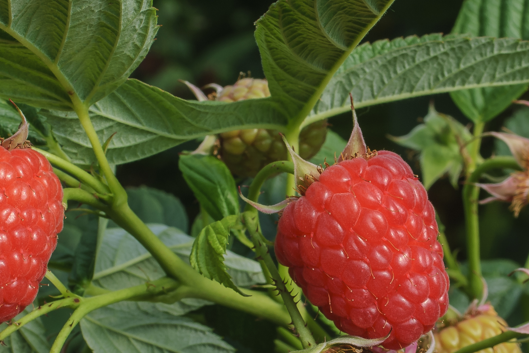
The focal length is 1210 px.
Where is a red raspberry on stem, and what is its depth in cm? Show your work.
Location: (366, 248)
Edges: (335, 163), (405, 346)
Span in the image = sqrt((405 - 335)**2 + (346 - 163)**2) = 196 px
Physical span ~ 2.3 cm
Distance = focal length * physical span / span in the image = 1210 * 2.3 / 196 = 14.2 cm
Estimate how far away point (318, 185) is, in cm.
14.2
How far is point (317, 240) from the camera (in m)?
0.14
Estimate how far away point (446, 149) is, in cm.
17.4
